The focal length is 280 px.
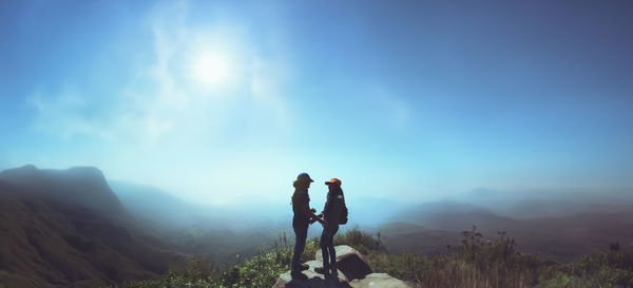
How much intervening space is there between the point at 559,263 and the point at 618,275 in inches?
73.0

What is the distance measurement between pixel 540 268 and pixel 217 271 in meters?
10.1

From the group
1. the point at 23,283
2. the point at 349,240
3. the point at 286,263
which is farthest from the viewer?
the point at 23,283

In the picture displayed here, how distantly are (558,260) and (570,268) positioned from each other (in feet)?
2.82

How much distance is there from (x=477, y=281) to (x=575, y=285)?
233 centimetres

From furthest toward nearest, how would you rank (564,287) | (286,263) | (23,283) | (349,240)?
1. (23,283)
2. (349,240)
3. (286,263)
4. (564,287)

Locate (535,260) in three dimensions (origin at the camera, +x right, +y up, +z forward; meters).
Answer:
(7.22, -3.83, 9.27)

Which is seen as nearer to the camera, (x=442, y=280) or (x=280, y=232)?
(x=442, y=280)

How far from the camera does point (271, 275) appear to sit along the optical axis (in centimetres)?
755

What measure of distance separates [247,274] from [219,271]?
129cm

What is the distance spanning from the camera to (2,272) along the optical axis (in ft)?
260

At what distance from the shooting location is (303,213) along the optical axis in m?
6.86

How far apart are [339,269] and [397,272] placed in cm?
192

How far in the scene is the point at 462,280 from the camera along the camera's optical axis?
6.29 m

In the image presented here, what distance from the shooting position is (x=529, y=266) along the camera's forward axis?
9156 mm

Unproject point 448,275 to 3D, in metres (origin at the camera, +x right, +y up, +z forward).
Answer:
(3.13, -3.12, 6.66)

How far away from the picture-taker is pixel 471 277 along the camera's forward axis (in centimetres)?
707

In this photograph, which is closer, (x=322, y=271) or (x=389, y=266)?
(x=322, y=271)

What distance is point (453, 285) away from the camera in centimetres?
652

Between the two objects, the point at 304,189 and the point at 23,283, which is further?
the point at 23,283

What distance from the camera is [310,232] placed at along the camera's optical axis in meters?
13.9

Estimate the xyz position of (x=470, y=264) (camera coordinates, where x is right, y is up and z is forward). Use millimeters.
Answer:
(4759, -3728, 8719)

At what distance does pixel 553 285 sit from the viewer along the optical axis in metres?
6.66
